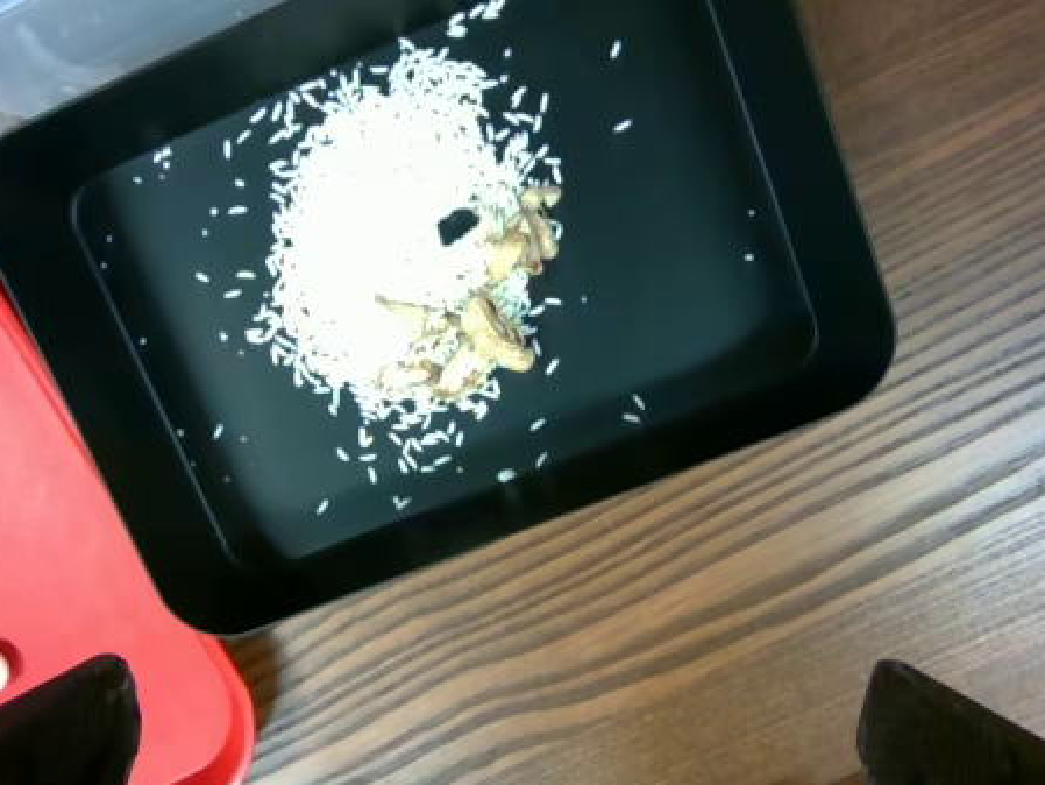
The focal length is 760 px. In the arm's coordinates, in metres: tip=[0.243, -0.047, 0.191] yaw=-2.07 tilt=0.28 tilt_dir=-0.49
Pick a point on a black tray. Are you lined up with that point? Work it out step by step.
Black tray: pixel (720, 317)
Spot straight below the gripper: (501, 430)
Gap right in the image ≈ 0.082 m
Gap up in the image ≈ 0.045 m
Image right, in the arm's axes = (cos(yaw), sin(yaw)) = (cos(-2.07), sin(-2.07)) = (-0.479, -0.878)
Image up, in the arm's axes = (-sin(yaw), cos(yaw)) = (0.878, -0.479)
Move = gap right · image right + gap up · image up = 0.082 · (-0.479, -0.878) + 0.045 · (0.878, -0.479) = (0.000, -0.094) m
Goal = tip + move = (0.243, -0.047) + (0.000, -0.094) = (0.243, -0.141) m
Length of the move = √(0.000² + (-0.094)²) = 0.094 m
Lined up (within 0.02 m)? 0.094 ≥ 0.02, so no
